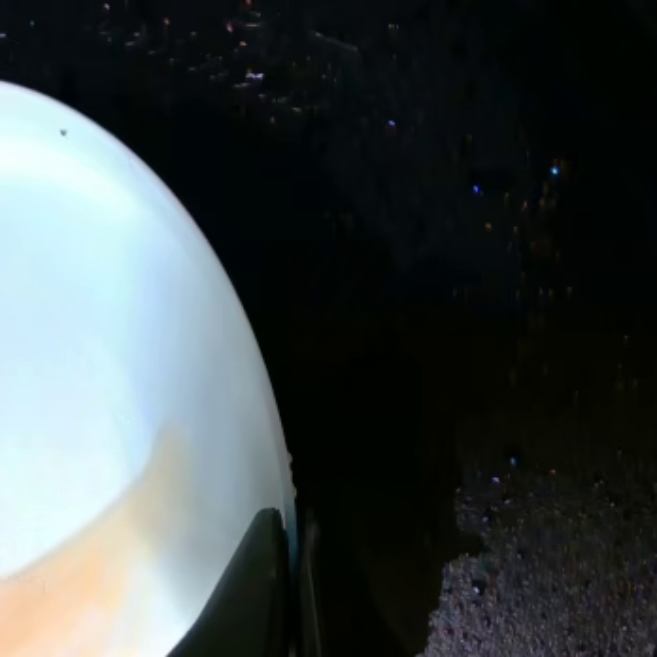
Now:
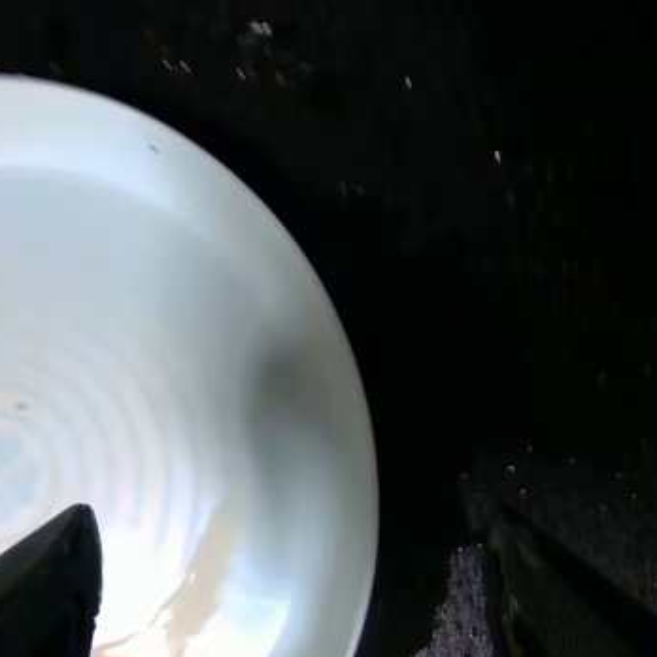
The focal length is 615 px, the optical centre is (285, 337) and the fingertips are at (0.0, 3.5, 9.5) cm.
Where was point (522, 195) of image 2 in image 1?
[500, 225]
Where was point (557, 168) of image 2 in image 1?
[532, 199]
